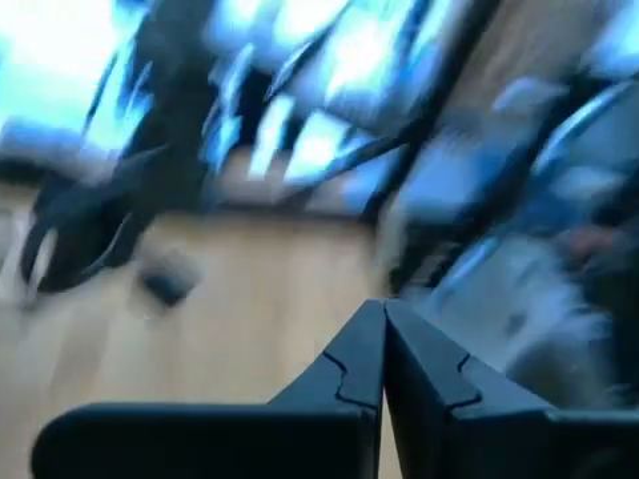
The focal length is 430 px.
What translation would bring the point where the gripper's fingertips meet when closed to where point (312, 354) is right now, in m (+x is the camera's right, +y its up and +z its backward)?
(-0.025, -0.147, -0.517)

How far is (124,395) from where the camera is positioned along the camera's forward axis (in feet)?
1.690

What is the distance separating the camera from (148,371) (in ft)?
1.778

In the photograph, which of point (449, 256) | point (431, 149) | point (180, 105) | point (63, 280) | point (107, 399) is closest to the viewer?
point (180, 105)

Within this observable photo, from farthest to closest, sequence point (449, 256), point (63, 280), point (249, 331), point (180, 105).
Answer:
point (449, 256) → point (249, 331) → point (63, 280) → point (180, 105)

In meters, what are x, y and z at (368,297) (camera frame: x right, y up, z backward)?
(0.083, -0.098, -0.729)

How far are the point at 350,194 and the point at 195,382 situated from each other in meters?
0.471

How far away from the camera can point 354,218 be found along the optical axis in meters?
0.828

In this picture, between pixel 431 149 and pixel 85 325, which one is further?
pixel 431 149

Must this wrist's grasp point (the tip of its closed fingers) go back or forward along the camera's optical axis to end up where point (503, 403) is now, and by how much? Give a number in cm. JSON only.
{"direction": "back", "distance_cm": 5.2}

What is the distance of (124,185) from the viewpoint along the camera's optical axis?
1.158 feet

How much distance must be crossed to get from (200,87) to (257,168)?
487 millimetres

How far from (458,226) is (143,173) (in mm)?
700

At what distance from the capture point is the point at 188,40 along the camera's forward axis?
344 mm

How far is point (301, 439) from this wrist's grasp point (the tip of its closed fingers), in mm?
76

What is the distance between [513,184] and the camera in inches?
33.88

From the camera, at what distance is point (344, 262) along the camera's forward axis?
76.3 cm

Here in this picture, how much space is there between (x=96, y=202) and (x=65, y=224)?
0.034 meters

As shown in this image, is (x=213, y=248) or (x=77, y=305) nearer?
(x=77, y=305)

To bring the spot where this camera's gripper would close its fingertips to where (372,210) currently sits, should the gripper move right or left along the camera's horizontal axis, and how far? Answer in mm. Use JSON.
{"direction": "right", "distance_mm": 88}

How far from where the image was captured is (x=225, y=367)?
0.574m

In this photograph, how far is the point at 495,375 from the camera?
6.6 cm

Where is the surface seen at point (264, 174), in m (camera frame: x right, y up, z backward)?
(-0.104, 0.122, -0.826)

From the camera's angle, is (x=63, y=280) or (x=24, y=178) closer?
(x=63, y=280)

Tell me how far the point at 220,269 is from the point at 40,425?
0.295 metres

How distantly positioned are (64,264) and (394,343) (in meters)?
0.372

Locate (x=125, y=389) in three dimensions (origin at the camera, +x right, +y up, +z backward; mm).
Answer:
(-231, -179, -521)
